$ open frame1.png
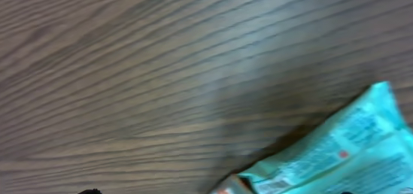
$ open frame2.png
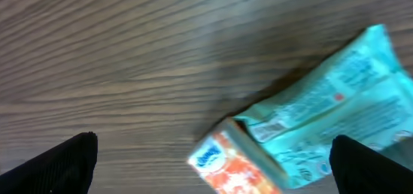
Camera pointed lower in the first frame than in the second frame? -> No.
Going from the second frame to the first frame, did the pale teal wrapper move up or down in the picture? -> Down.
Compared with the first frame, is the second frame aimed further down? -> Yes.
